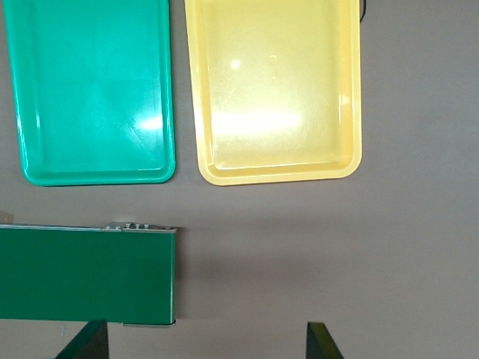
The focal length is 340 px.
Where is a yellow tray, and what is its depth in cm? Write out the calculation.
Pixel: (276, 68)
Opposite edges: (192, 91), (359, 88)
Size in the image = sqrt((359 - 192)**2 + (91 - 88)**2) = 167 px
Real size ~ 26.5 cm
Depth = focal length * real size / size in the image = 340 * 26.5 / 167 = 54.0 cm
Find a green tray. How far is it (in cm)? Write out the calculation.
Pixel: (89, 57)
Opposite edges: (13, 92), (171, 86)
Size in the image = sqrt((171 - 13)**2 + (92 - 86)**2) = 158 px
Real size ~ 25.3 cm
Depth = focal length * real size / size in the image = 340 * 25.3 / 158 = 54.4 cm
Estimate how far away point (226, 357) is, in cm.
61.8
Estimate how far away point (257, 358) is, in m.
0.62
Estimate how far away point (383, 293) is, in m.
0.60
